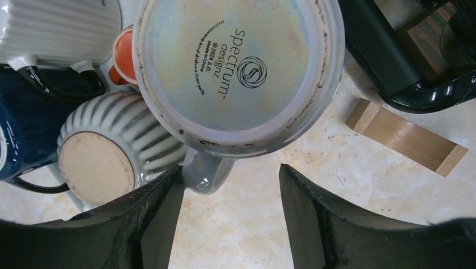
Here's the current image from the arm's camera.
Suppose the robot is aiming for the handle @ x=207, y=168 but is positioned above the blue mug by mistake. To fix this, should it move right or left? right
Which way should the gripper drift, left or right, to bump into the blue mug? left
Cutting away the image from the bottom up, is the blue mug gone before the handle? no
